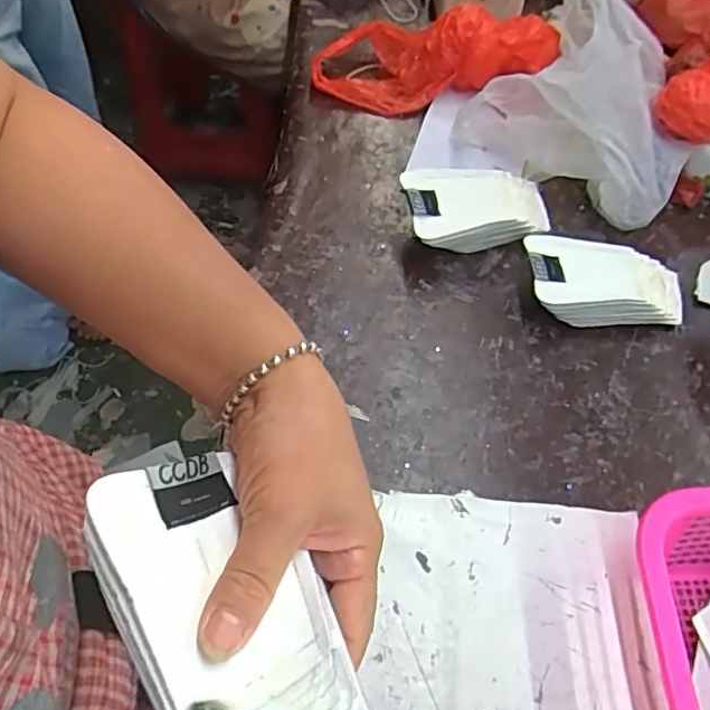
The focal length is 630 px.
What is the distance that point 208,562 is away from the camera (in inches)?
10.53

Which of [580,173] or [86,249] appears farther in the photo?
[580,173]

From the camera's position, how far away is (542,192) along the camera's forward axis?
70.5cm

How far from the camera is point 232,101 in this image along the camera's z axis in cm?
186.2

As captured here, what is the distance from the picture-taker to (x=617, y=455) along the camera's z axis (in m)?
0.552

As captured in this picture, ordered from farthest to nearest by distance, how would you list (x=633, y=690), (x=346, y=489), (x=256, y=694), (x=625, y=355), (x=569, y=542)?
(x=625, y=355), (x=569, y=542), (x=633, y=690), (x=346, y=489), (x=256, y=694)

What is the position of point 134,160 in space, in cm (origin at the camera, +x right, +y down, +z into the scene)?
(-11.3, -10.0, 31.9)

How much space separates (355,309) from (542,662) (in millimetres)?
341

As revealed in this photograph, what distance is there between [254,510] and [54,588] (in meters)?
0.091

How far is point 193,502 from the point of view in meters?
0.284

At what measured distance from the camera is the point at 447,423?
0.563 meters

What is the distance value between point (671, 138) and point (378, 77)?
35.9 centimetres

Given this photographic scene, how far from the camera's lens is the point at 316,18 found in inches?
34.78

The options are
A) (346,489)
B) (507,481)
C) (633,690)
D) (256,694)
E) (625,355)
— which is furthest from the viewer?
(625,355)

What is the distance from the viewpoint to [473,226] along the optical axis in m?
0.623

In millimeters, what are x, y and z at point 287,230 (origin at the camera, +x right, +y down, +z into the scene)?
(-73, -135, 681)

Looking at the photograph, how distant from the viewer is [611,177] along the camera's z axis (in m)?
0.632

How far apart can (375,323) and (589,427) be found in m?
0.219

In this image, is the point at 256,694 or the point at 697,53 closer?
the point at 256,694

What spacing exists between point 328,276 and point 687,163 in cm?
40.9

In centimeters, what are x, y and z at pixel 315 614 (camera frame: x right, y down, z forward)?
(-1.6, 10.3, 25.4)

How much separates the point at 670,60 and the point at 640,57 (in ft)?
0.135

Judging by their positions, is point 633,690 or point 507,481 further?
point 507,481
